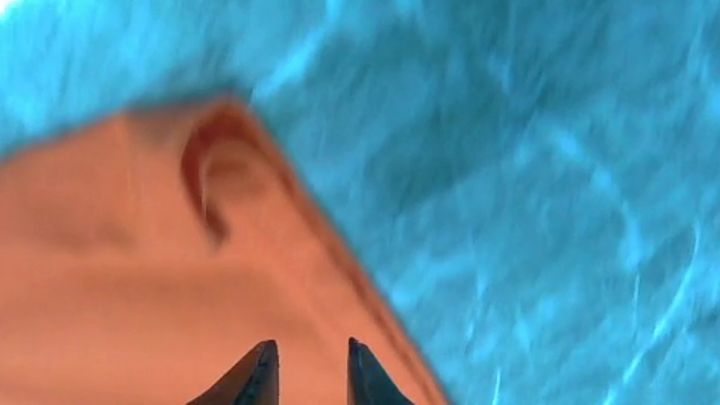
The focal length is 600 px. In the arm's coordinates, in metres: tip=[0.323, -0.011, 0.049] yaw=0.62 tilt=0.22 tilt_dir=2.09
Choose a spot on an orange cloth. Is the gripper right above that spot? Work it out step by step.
Orange cloth: pixel (35, 305)
Where the gripper would land: (312, 270)
Offset right in the picture ≈ -0.085 m
Offset up in the picture ≈ -0.011 m
Picture right, in the arm's axes = (cos(yaw), sin(yaw)) = (cos(0.62), sin(0.62)) = (0.814, 0.581)
Picture up, in the arm's axes = (-sin(yaw), cos(yaw)) = (-0.581, 0.814)
Move = offset right · picture right + offset up · picture up = -0.085 · (0.814, 0.581) + (-0.011) · (-0.581, 0.814) = (-0.063, -0.058) m
Goal = tip + move = (0.323, -0.011) + (-0.063, -0.058) = (0.260, -0.069) m
Distance to move = √((-0.063)² + (-0.058)²) = 0.086 m
Lined up (within 0.02 m)? 0.086 ≥ 0.02, so no
